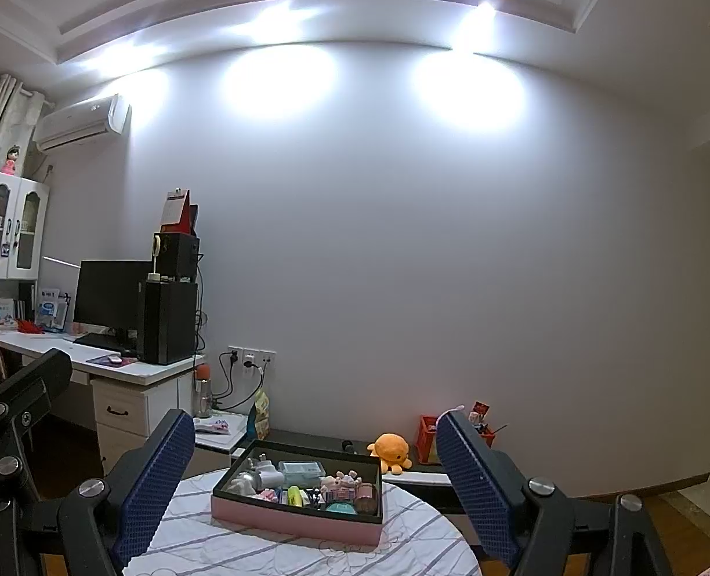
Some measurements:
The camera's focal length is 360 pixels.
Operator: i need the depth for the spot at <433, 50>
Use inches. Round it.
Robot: about 67 in
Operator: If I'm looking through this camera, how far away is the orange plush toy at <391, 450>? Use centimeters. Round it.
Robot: about 133 cm
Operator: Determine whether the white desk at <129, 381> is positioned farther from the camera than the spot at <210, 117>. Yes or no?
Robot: no
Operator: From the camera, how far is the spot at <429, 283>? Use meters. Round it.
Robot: about 1.65 m
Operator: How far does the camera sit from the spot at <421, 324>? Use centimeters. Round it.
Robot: about 164 cm
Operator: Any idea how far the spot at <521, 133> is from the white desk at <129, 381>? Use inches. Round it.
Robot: about 87 in
